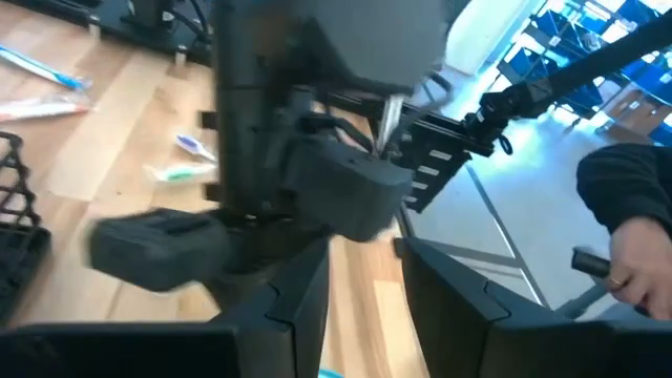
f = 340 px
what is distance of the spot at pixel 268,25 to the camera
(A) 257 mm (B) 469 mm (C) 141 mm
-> C
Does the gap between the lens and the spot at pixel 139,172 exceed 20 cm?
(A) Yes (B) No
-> A
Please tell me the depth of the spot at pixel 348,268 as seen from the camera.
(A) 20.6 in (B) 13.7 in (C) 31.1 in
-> B
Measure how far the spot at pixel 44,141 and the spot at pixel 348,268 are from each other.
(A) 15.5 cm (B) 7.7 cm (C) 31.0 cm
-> C
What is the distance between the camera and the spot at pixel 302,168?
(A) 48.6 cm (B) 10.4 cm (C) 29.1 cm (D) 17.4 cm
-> D
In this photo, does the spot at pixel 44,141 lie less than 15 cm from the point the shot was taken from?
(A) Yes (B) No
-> B
